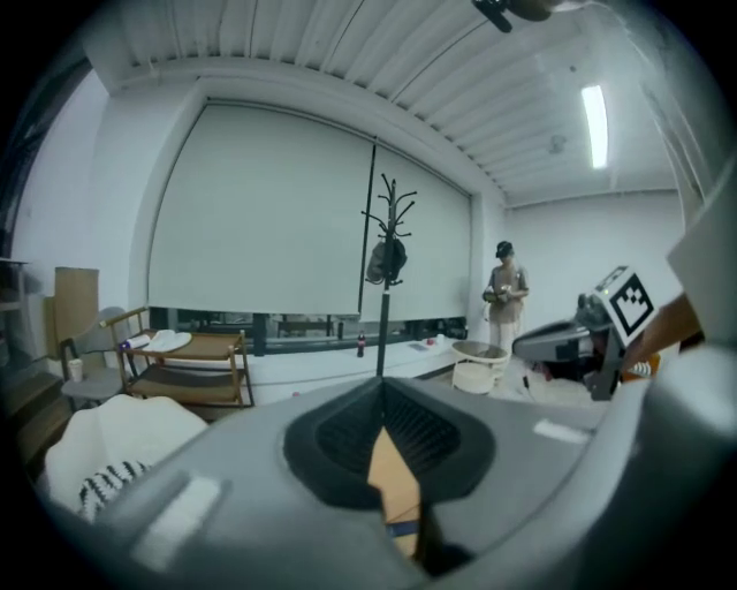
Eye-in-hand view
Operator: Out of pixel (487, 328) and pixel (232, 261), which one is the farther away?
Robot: Pixel (487, 328)
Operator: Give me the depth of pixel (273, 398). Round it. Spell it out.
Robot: One hundred two centimetres
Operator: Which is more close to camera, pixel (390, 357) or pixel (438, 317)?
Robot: Pixel (390, 357)
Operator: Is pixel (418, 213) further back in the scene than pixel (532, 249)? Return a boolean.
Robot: False
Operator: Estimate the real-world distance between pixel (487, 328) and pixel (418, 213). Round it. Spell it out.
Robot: Two hundred eight centimetres
